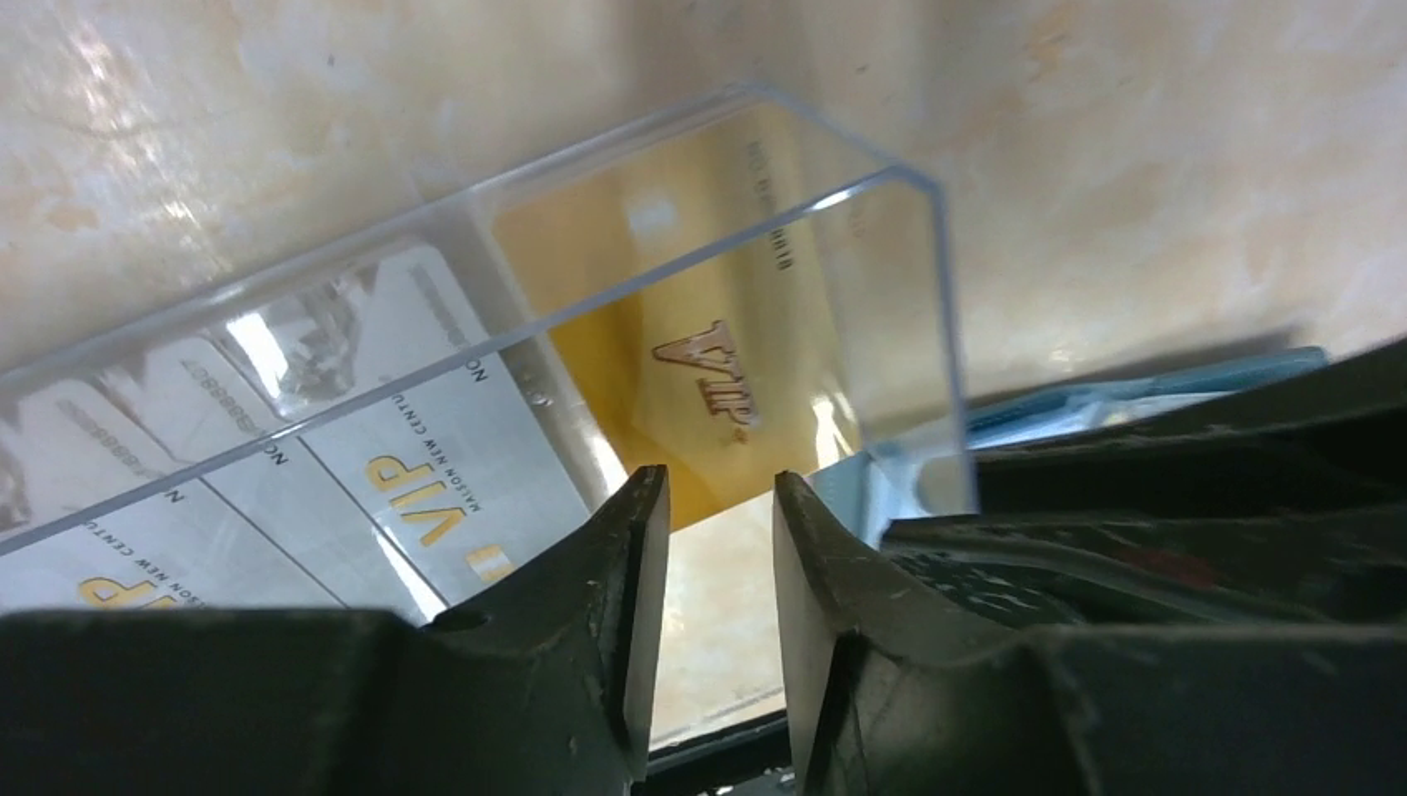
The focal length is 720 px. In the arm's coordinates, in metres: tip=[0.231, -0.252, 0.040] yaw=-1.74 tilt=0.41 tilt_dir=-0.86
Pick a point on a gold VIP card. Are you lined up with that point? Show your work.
Gold VIP card: pixel (701, 360)
Where the gripper would land: (697, 450)
Error right in the picture: about 0.000 m
Error up in the picture: about 0.023 m
Picture right, in the arm's axes = (cos(yaw), sin(yaw)) = (cos(-1.74), sin(-1.74)) = (-0.168, -0.986)
Picture up, in the arm's axes = (-sin(yaw), cos(yaw)) = (0.986, -0.168)
Move = error right * picture right + error up * picture up = 0.000 * (-0.168, -0.986) + 0.023 * (0.986, -0.168) = (0.023, -0.004) m
Goal = tip + move = (0.231, -0.252) + (0.023, -0.004) = (0.254, -0.256) m
Distance to move = sqrt(0.023^2 + (-0.004)^2) = 0.023 m
Lined up (within 0.02 m)? 0.023 >= 0.02, so no
